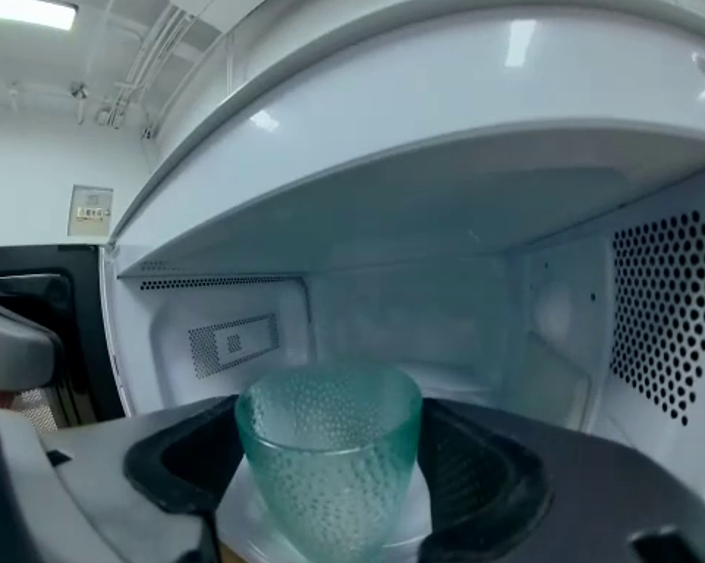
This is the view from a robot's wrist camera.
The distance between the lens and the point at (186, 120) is 133.9 cm.
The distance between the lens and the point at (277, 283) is 30.7 cm.
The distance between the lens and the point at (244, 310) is 25.8 cm.
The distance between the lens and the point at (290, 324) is 32.5 cm.
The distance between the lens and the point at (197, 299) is 19.0 cm.
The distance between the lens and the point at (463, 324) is 26.9 cm.
